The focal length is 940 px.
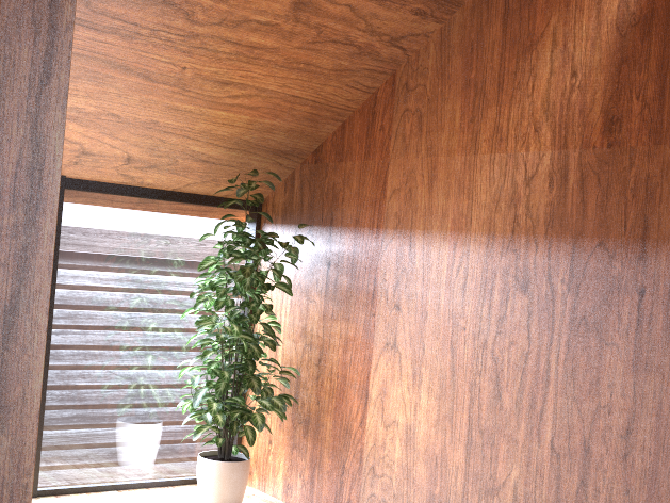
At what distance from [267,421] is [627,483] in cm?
219

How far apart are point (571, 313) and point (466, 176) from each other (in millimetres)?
795

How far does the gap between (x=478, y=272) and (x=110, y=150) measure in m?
1.82

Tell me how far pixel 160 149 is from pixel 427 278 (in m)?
1.44

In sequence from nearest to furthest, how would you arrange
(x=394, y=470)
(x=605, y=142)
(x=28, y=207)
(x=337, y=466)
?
(x=28, y=207) → (x=605, y=142) → (x=394, y=470) → (x=337, y=466)

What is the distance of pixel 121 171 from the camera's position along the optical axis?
15.1ft

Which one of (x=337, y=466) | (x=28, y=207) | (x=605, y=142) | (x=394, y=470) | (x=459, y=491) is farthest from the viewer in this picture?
(x=337, y=466)

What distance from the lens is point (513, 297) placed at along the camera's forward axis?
3.79 metres

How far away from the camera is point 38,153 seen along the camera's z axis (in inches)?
54.6

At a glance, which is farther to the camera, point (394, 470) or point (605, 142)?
point (394, 470)

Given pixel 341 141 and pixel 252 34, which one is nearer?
pixel 252 34

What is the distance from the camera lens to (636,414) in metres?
3.33

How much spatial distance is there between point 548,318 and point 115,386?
2273 millimetres

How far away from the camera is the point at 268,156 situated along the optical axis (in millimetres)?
4834

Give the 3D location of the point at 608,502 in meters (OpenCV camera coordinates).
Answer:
(0.96, 0.89, 3.39)

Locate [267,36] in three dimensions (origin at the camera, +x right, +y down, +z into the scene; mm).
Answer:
(-284, -907, 3978)

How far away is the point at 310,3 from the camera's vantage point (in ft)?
12.7

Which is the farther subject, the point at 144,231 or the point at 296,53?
the point at 144,231

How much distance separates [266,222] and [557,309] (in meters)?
2.02

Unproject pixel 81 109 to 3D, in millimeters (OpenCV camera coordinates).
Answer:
(-1111, -623, 4087)

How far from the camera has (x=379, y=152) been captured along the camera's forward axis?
449 centimetres

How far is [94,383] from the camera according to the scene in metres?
4.70

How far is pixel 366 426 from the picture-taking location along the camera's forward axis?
14.5ft
